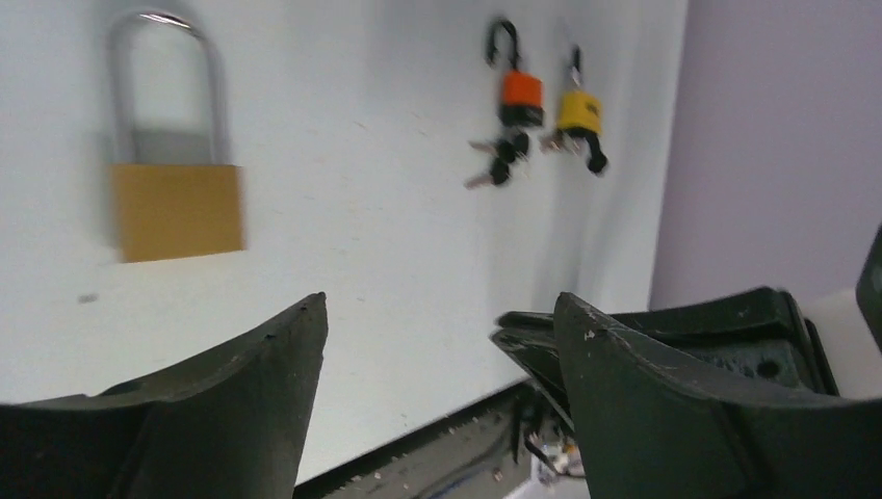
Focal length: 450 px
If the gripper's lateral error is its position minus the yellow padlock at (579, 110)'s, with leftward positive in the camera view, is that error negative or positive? positive
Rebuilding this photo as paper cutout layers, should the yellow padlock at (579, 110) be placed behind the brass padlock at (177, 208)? yes
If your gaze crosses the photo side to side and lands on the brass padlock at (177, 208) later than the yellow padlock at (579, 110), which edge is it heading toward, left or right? left
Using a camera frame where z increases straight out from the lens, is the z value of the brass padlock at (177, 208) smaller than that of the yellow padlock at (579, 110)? yes
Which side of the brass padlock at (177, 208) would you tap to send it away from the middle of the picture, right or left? right
